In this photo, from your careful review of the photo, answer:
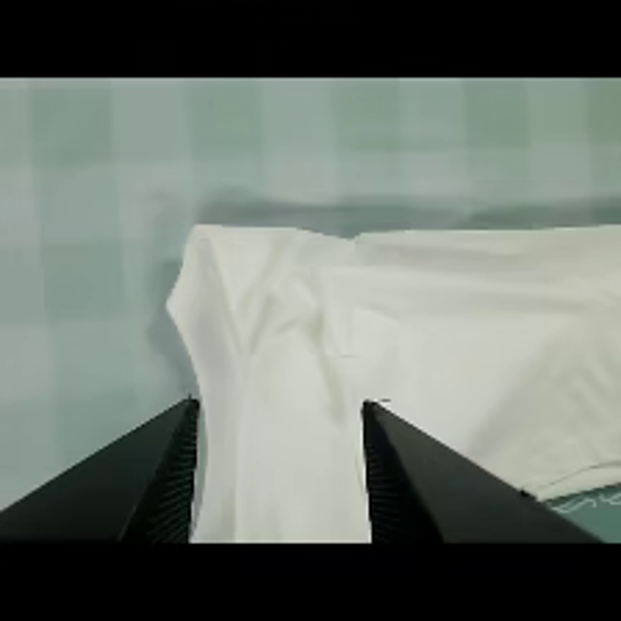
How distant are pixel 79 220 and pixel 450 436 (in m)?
0.229

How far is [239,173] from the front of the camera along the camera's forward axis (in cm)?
34.4

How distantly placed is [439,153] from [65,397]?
0.236m

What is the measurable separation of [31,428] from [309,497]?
0.477ft

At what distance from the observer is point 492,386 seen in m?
0.377

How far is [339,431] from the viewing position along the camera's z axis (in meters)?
0.358

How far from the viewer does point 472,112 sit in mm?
371

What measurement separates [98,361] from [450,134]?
0.739 feet

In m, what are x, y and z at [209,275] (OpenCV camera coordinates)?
(-0.041, -0.023, 0.342)

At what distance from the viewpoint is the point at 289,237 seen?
13.80 inches

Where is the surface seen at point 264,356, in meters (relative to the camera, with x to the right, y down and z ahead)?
(-0.013, 0.019, 0.349)

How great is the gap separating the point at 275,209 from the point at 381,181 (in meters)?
0.061

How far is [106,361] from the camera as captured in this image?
0.332 meters

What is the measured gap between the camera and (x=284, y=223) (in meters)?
0.350

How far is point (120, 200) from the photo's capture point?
33.2 cm

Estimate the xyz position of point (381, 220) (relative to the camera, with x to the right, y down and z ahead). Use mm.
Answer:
(50, -55, 361)

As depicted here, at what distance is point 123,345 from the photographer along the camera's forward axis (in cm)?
33.3

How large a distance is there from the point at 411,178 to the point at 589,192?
11.0 centimetres
